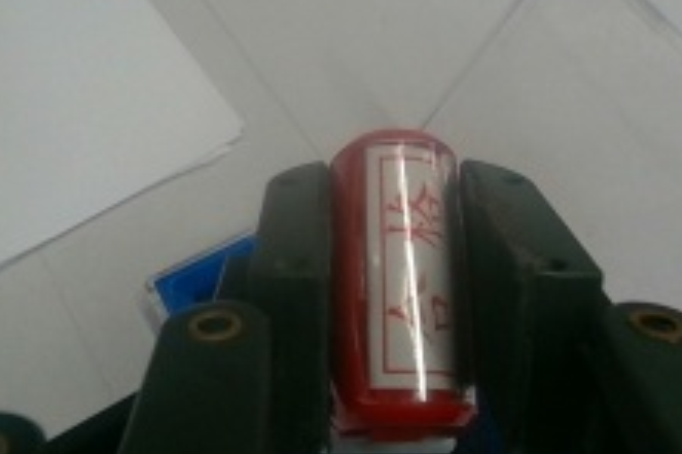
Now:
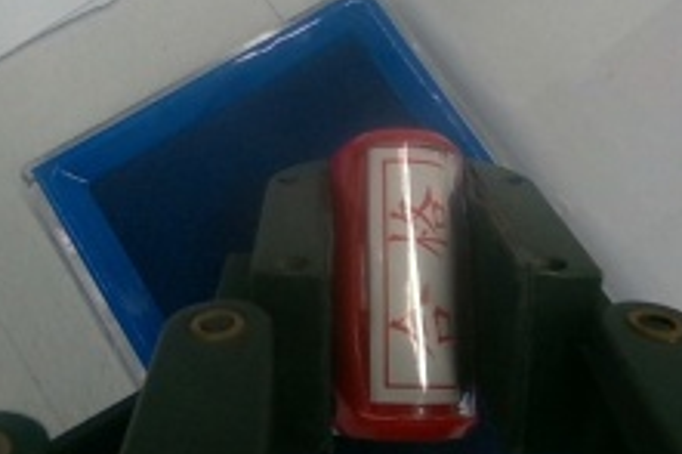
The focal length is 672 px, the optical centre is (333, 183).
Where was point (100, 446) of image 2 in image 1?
on the gripper
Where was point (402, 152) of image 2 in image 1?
moved
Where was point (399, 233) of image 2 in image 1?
moved
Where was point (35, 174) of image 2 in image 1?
[156, 284]
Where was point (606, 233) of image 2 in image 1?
hidden
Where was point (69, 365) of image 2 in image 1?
hidden
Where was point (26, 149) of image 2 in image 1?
[144, 267]
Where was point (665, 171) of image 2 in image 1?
hidden
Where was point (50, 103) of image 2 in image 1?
[162, 234]
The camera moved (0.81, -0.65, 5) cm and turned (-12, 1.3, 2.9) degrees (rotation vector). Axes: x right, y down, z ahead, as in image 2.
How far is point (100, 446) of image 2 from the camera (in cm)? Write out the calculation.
Match in image 1: it moves with the camera, so can't triangulate
Depth by eye ≈ 6.8 cm
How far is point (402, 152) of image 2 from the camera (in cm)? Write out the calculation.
Match in image 1: it moved, so can't triangulate
Depth by eye ≈ 9.4 cm
